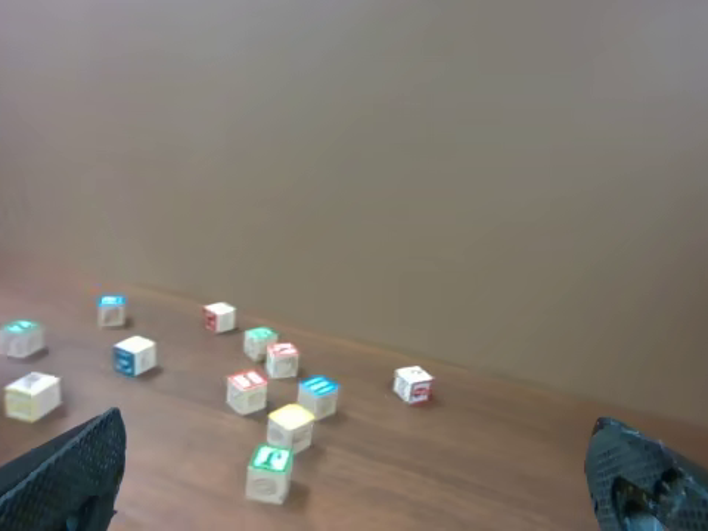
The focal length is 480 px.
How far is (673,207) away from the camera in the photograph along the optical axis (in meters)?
0.523

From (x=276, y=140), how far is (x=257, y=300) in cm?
23.0

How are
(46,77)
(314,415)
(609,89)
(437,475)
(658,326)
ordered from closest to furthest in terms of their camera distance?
(437,475)
(314,415)
(609,89)
(658,326)
(46,77)

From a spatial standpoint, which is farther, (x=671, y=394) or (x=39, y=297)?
(x=39, y=297)

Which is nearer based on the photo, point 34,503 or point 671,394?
point 34,503

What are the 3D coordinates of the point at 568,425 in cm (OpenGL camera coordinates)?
(24.2, -18.0, -53.4)

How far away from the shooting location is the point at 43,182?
76.6cm

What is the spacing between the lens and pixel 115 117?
0.699 m

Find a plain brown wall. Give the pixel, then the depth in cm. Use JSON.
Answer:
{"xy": [481, 148], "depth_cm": 56.7}

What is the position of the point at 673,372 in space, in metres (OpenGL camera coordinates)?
(0.381, -0.128, -0.564)

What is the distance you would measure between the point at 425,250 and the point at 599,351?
0.247 meters

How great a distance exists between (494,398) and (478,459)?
125 mm

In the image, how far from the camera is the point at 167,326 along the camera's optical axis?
2.089 feet

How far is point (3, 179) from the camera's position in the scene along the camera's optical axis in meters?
0.788

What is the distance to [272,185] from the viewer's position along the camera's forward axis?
655 millimetres

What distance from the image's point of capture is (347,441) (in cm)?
45.5

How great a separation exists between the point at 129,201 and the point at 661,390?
30.43 inches

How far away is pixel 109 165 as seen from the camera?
72.3 centimetres
